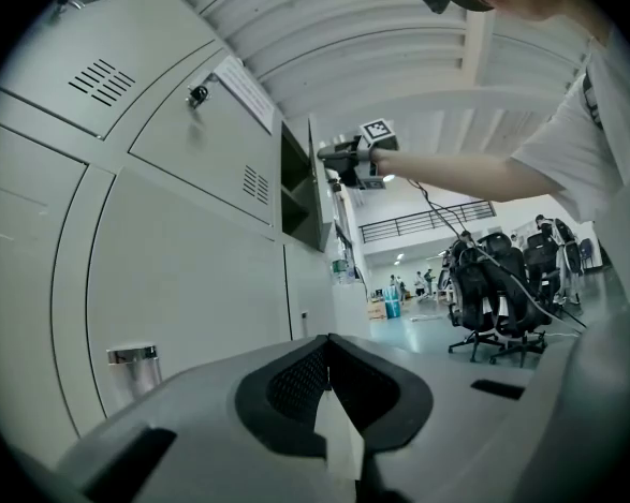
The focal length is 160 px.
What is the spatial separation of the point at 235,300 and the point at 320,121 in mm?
1612

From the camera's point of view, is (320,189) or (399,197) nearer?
(320,189)

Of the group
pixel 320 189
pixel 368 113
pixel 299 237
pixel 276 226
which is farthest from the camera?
pixel 368 113

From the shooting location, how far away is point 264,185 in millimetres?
323

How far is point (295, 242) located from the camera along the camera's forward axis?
398 millimetres

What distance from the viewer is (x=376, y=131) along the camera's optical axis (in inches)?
12.48

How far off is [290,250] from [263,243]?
8.9cm

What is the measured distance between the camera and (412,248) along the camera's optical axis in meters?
5.165

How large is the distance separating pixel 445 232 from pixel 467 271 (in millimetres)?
4854

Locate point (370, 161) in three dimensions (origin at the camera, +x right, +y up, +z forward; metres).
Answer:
(0.129, 0.212, 0.341)

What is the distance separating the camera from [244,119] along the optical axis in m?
0.282

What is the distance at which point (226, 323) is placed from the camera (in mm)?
176

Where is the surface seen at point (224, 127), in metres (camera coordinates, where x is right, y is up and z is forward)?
(-0.162, 0.223, 0.231)

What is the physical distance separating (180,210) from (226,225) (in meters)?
0.068

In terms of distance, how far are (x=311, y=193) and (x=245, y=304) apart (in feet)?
1.923

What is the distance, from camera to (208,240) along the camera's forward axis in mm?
181

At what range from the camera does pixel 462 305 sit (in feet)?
4.033

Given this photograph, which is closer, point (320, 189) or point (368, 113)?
point (320, 189)

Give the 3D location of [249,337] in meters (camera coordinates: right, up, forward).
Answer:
(-0.091, -0.119, 0.201)

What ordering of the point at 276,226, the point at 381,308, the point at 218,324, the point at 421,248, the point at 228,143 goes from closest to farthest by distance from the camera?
the point at 218,324
the point at 228,143
the point at 276,226
the point at 381,308
the point at 421,248

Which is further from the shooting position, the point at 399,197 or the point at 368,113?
the point at 399,197

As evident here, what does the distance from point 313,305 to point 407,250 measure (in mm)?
5836

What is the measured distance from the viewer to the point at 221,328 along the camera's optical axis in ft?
0.548
